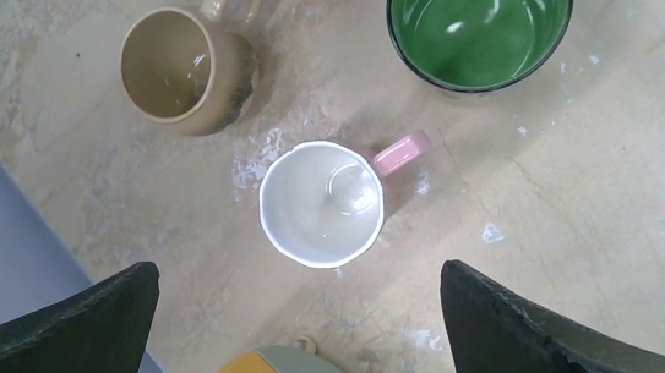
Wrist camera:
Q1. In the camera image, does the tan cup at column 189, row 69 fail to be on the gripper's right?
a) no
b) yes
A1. b) yes

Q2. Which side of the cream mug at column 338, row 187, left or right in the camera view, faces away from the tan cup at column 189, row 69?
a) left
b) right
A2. b) right

